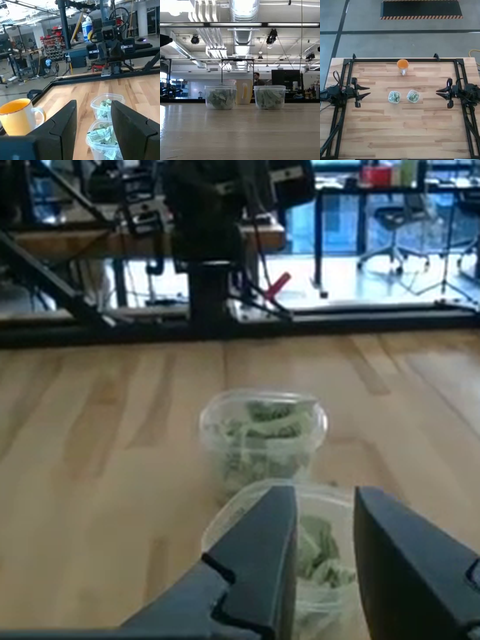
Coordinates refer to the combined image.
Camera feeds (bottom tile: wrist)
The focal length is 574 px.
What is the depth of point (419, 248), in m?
4.55
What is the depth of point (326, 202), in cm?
442.9
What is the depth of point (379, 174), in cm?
386.6
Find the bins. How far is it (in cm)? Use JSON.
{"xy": [263, 437], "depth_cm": 39.3}
